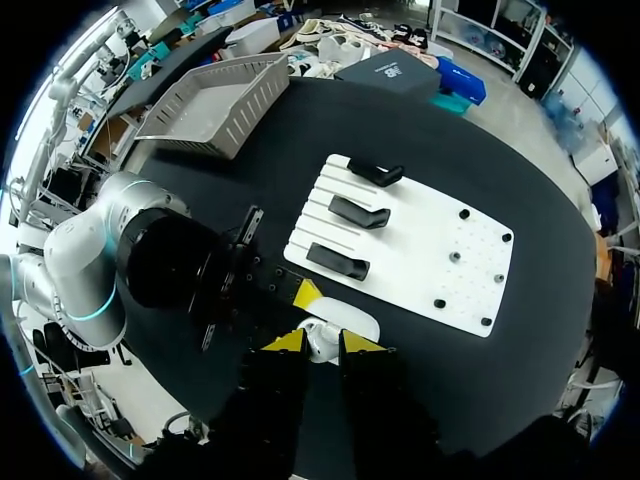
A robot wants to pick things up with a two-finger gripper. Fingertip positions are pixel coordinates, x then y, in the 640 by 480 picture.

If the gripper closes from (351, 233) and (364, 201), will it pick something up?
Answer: Yes

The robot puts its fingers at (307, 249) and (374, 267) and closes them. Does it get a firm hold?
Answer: Yes

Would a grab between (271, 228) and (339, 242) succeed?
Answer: No

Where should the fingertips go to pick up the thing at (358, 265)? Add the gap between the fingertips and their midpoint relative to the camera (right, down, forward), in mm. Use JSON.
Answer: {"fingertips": [[331, 280], [345, 246]], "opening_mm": 43, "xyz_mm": [17, 14, 241]}

